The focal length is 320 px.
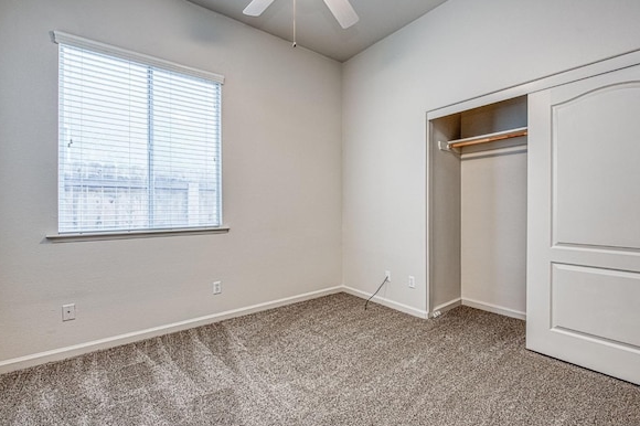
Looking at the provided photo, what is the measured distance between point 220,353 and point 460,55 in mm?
3198

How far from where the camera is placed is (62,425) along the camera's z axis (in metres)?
1.63

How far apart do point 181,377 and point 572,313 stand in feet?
8.94

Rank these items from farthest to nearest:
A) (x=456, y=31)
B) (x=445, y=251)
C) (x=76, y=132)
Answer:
(x=445, y=251)
(x=456, y=31)
(x=76, y=132)

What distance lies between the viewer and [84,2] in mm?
2396

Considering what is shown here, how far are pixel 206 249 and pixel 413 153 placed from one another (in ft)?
7.33

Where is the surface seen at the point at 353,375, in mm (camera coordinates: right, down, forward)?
(225, 1089, 2102)

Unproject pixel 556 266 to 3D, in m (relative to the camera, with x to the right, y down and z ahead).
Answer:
(1.72, 0.39, 2.29)

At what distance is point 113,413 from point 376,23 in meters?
3.75

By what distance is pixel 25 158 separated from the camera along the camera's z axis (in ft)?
7.20

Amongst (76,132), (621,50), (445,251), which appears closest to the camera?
(621,50)

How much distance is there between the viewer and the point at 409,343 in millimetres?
2578

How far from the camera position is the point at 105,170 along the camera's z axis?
249 centimetres

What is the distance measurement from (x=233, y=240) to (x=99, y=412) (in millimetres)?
1683

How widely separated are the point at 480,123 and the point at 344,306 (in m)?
2.49

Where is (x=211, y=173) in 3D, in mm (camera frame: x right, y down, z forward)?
(-1044, -375, 3058)

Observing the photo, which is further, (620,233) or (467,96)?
(467,96)

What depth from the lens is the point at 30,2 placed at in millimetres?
2208

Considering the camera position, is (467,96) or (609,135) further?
(467,96)

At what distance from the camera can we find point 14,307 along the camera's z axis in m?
2.17

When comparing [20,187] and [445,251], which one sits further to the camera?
[445,251]

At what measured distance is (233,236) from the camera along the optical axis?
316 cm

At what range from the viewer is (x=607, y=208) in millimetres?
2050
